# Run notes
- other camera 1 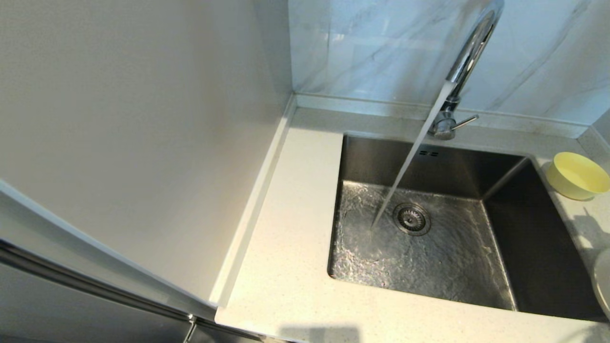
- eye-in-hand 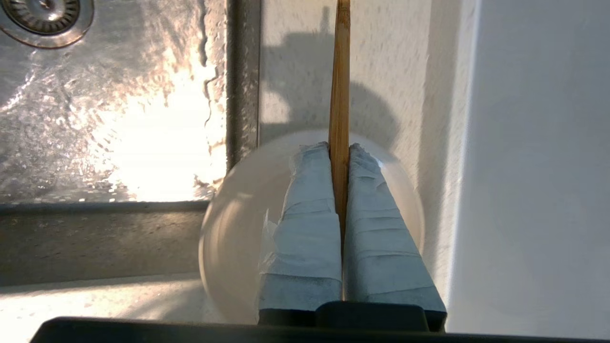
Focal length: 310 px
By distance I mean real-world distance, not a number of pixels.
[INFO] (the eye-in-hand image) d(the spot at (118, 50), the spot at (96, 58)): 1 inch
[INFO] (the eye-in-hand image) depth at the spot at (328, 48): 11 inches
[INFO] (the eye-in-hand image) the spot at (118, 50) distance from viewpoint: 17 inches
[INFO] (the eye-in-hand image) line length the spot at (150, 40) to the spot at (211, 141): 6 inches
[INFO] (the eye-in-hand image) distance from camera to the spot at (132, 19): 17 inches
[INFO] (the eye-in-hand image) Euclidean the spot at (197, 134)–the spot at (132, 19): 7 inches
